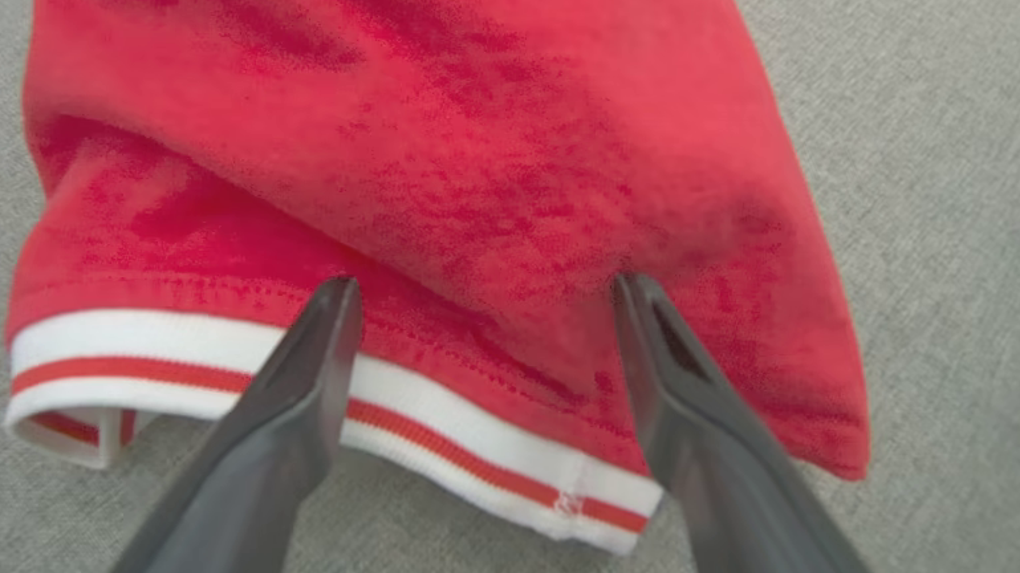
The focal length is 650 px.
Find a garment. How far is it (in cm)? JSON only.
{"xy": [394, 70], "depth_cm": 9.7}
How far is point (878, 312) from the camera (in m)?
0.17
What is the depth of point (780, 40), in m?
0.23
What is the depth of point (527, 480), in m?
0.12
